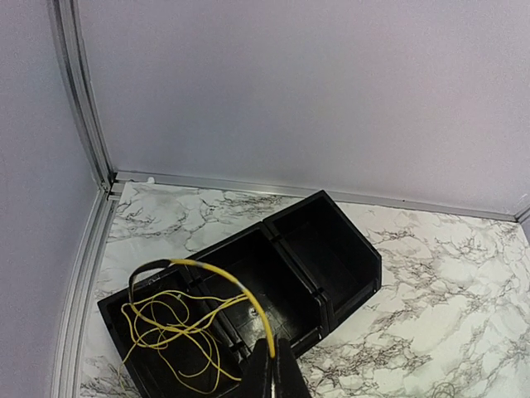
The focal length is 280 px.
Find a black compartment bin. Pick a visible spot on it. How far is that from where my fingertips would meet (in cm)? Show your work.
Where the fingertips would meet: at (272, 350), depth ≈ 9.3 cm
Black compartment bin: at (317, 235), depth ≈ 47.9 cm
Forward = object depth - fingertip depth = 47.9 - 9.3 = 38.6 cm
Right of the fingertips ≈ 8.1 cm
Down from the fingertips ≈ 0.1 cm
Distance = √(forward² + right² + down²) = √(38.6² + 8.1² + 0.1²) = 39.4 cm
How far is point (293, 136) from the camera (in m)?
0.451
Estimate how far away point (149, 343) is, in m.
0.317
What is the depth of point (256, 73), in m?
0.359
